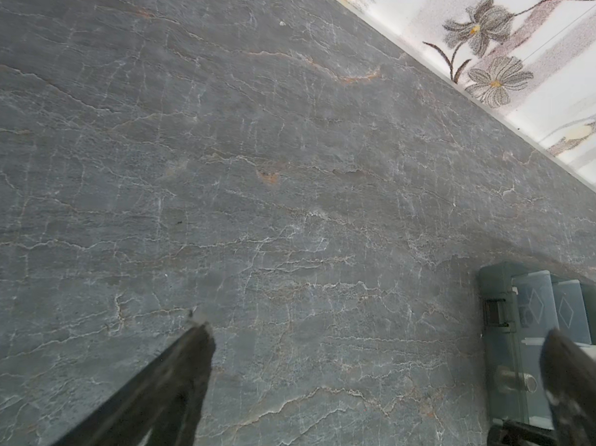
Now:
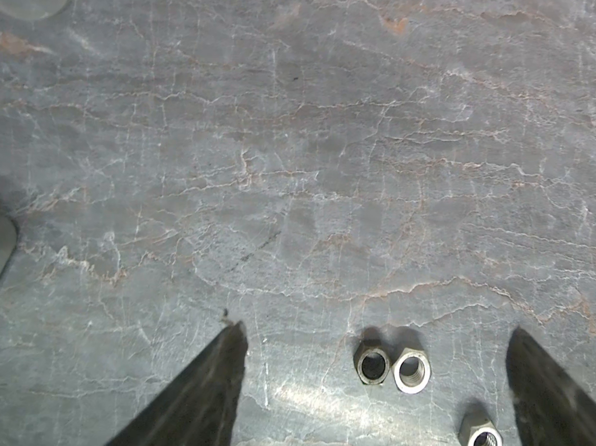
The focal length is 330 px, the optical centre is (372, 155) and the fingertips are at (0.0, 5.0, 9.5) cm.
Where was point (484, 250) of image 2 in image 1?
[341, 358]
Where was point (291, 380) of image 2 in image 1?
out of view
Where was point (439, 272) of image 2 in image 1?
[304, 385]
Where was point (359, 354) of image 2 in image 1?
out of view
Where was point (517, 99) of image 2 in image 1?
[360, 231]
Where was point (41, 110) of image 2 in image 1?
out of view
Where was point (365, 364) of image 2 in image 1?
out of view
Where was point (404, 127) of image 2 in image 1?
[275, 259]
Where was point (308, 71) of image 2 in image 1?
[192, 215]
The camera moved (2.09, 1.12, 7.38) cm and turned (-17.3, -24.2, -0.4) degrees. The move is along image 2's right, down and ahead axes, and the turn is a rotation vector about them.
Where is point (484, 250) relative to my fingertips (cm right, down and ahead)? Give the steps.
In image 1: (341, 358)
Lens distortion: small
Without the rotation = (341, 358) rotated by (17.3, 24.2, 0.4) degrees = (479, 245)
Shift in x = 479 − 484 = -5 px, too small to triangulate
Estimated depth ≈ 22.7 cm
Right of the camera ≈ 7.7 cm
Down from the camera ≈ 6.1 cm
From the fingertips = (right, down, depth) − fingertips = (7.7, 6.1, 22.7) − (0.0, 5.0, 9.5) = (7.7, 1.1, 13.2) cm
Between the fingers? no
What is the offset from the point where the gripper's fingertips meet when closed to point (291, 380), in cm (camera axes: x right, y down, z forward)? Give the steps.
In image 1: out of view, so can't triangulate
Estimated depth ≈ 20.0 cm
Right of the camera ≈ -4.9 cm
Down from the camera ≈ 12.8 cm
From the fingertips = (right, down, depth) − fingertips = (-4.9, 12.8, 20.0) − (0.0, 5.0, 9.5) = (-4.9, 7.8, 10.5) cm
Between the fingers? no
